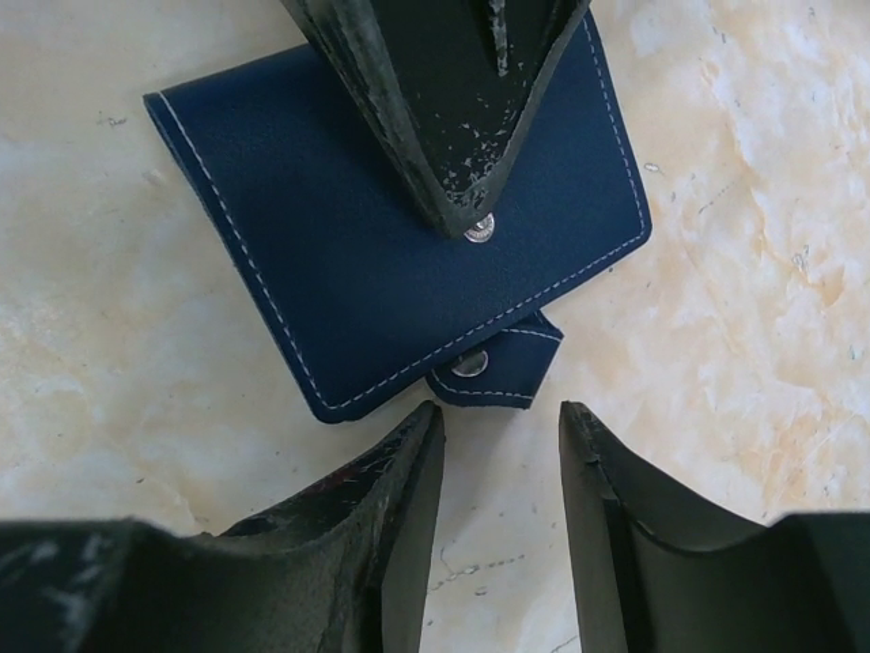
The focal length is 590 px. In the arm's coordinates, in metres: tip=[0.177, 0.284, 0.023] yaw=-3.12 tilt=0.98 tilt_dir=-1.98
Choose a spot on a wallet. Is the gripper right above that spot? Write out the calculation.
Wallet: pixel (396, 305)
Where the gripper would land: (499, 410)
Offset right in the picture: about -0.029 m
Offset up in the picture: about 0.026 m
Picture right, in the arm's axes = (cos(yaw), sin(yaw)) = (cos(-3.12), sin(-3.12)) = (-1.000, -0.022)
Picture up, in the arm's axes = (-sin(yaw), cos(yaw)) = (0.022, -1.000)
Move = offset right * picture right + offset up * picture up = -0.029 * (-1.000, -0.022) + 0.026 * (0.022, -1.000) = (0.030, -0.025) m
Goal = tip + move = (0.177, 0.284) + (0.030, -0.025) = (0.207, 0.259) m
Distance to move = sqrt(0.030^2 + (-0.025)^2) = 0.039 m
Lined up (within 0.02 m)? 0.039 >= 0.02, so no
